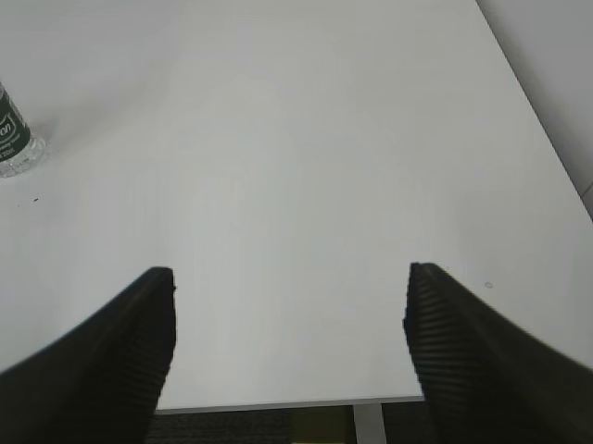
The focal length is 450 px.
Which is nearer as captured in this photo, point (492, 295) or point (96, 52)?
point (492, 295)

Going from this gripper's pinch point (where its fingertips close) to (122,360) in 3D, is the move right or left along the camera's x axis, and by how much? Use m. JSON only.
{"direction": "left", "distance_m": 0.032}

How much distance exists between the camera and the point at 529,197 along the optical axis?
0.44m

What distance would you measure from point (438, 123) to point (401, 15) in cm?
20.5

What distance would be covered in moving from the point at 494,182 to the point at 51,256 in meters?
0.41

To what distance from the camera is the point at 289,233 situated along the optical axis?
40.4 cm

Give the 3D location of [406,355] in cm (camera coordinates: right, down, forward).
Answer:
(8.2, 11.4, 34.6)

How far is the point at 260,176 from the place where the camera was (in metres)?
0.44

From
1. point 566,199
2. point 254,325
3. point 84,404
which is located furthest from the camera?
point 566,199

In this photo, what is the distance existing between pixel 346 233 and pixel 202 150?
0.17m

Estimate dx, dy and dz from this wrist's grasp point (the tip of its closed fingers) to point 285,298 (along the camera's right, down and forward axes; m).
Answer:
(-0.009, 0.050, 0.247)

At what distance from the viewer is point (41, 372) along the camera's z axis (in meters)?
0.07

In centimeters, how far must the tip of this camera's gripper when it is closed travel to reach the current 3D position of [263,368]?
23.5

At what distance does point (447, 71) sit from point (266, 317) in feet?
1.23

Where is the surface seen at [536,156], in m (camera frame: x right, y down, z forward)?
(0.246, -0.050, 0.474)

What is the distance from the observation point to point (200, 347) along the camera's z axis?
34.2 cm

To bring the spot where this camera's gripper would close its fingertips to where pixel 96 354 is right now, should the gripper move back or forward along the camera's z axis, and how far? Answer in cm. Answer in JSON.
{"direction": "back", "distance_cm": 4.3}

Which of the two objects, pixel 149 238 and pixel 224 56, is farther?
pixel 224 56

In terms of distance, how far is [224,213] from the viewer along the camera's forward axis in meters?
0.41

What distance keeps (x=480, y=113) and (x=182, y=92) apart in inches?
13.05

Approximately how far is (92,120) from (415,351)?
44.9cm

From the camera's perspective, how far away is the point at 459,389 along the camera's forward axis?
9.1 centimetres

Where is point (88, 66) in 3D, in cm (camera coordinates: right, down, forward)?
(-23.9, -15.8, 52.1)

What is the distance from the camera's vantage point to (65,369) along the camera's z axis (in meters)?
0.07

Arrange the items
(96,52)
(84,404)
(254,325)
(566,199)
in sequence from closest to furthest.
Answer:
(84,404)
(254,325)
(566,199)
(96,52)

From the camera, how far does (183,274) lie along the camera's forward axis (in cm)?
37.6
